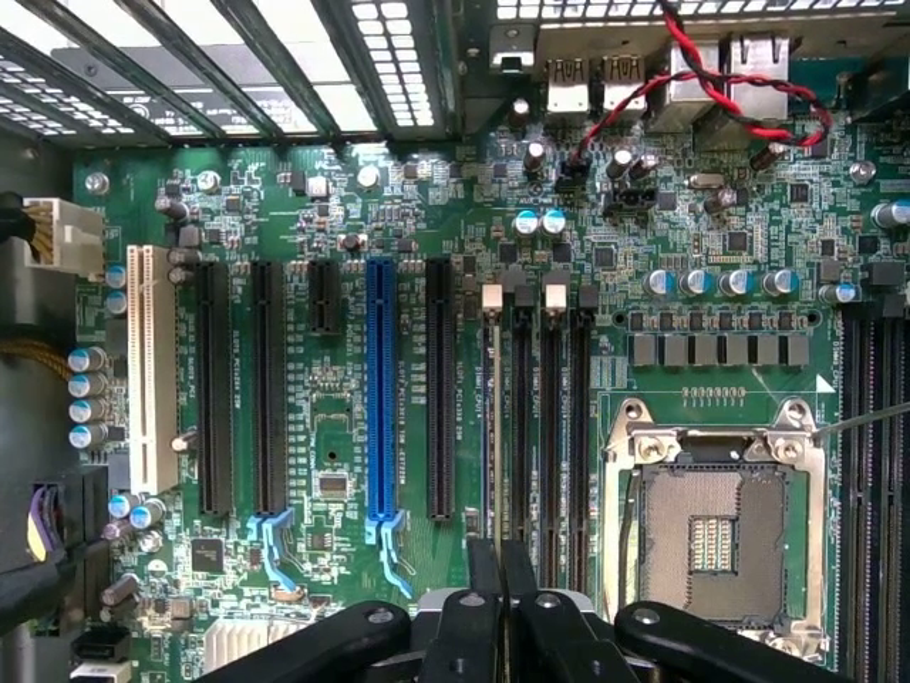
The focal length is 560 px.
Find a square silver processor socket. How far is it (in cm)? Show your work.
Position in the image: (711, 534)
Opposite edges: (603, 523), (823, 527)
Size in pixels = √((823 - 603)² + (527 - 523)²) = 220 px
Actual size ≈ 7.6 cm
Depth = focal length × actual size / size in pixels = 560 × 7.6 / 220 = 19.3 cm
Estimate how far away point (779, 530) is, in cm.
19.2
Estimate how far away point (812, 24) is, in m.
0.16
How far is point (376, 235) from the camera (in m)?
0.20
